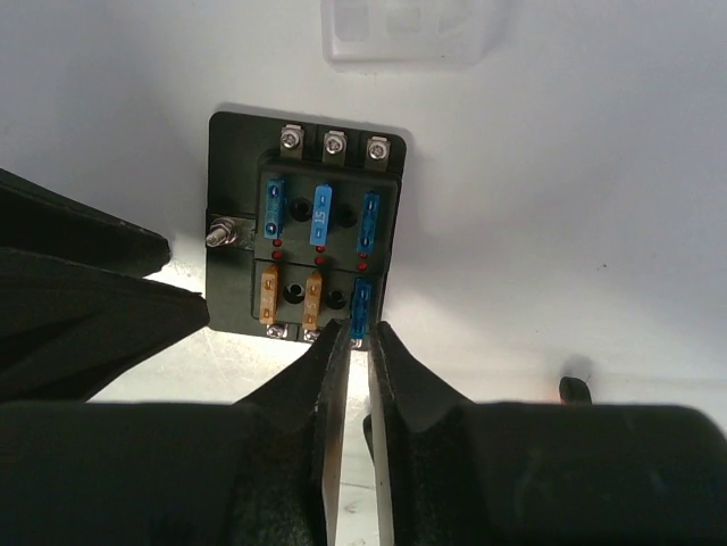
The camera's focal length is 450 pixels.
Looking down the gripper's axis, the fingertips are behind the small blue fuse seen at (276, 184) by 1.4 in.
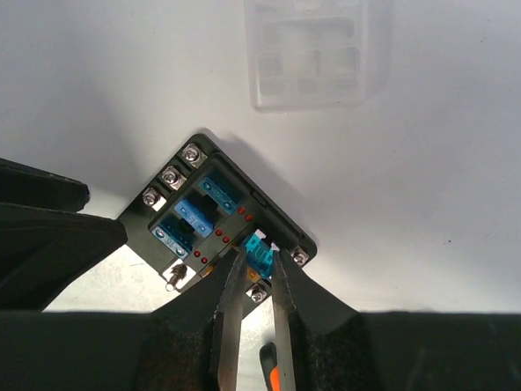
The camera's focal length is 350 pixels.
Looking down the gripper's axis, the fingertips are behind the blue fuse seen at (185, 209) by 1.0 in.
